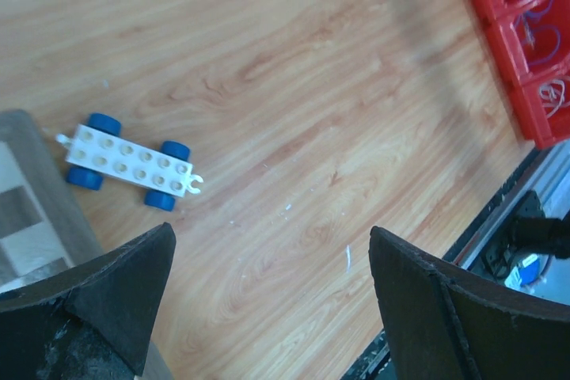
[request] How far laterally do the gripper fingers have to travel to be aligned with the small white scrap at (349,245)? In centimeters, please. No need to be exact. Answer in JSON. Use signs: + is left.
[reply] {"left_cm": -10}
